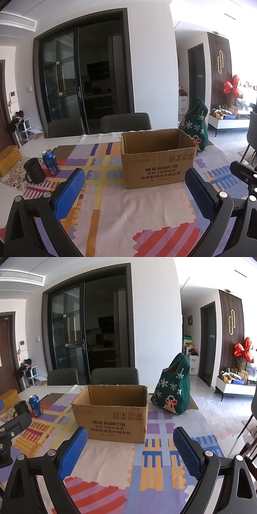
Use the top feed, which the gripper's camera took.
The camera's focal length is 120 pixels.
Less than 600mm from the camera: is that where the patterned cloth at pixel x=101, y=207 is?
yes
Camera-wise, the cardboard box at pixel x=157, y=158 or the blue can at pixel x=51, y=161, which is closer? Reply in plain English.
Pretty sure it's the cardboard box.
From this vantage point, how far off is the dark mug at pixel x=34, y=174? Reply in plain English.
The dark mug at pixel x=34, y=174 sits about 387mm away.
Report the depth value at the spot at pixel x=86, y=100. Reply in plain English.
It's roughly 3185mm from the lens.
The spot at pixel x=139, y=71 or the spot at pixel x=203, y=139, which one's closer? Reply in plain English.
The spot at pixel x=203, y=139, by the look of it.
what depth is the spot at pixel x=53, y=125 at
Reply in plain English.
About 955mm from the camera.
